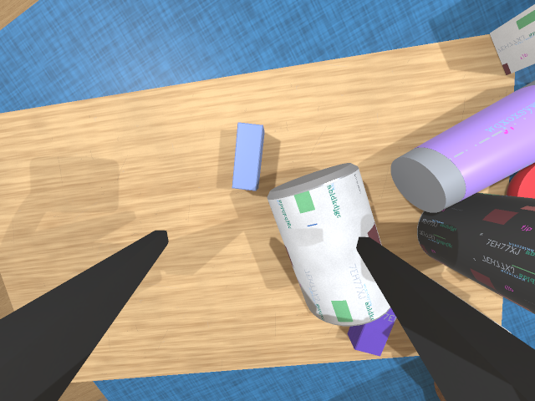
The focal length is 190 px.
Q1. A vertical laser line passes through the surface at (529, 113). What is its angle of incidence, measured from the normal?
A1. 35°

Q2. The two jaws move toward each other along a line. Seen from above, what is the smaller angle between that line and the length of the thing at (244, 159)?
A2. 85°

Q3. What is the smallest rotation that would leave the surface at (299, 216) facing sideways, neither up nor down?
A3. 60°

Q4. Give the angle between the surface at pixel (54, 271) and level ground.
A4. 0°

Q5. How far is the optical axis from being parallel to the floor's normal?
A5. 9°

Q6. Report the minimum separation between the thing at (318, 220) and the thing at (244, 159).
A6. 12 mm

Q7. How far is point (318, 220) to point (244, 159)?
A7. 81 mm

